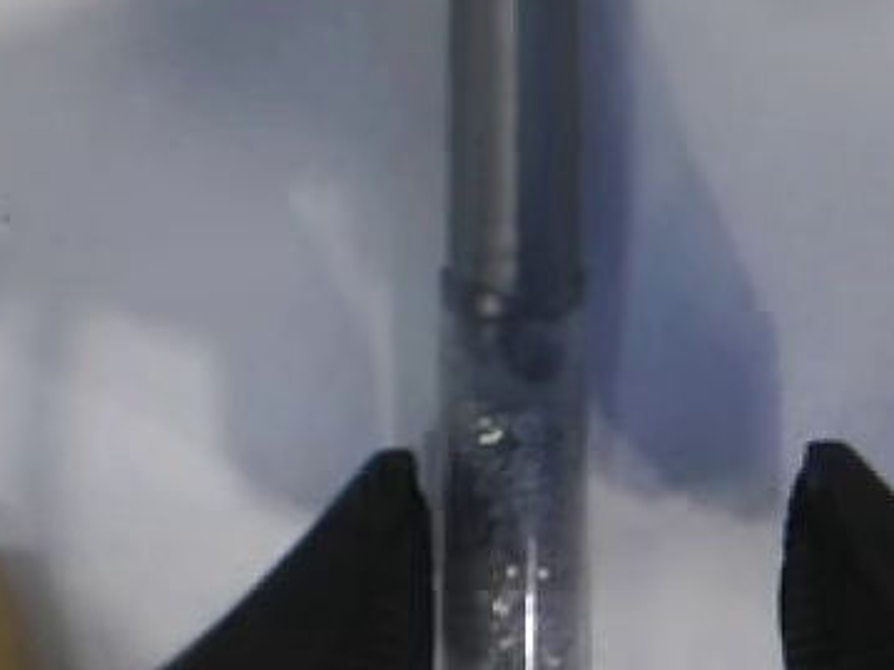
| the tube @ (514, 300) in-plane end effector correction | Left 0.8 cm; up 2.1 cm. |
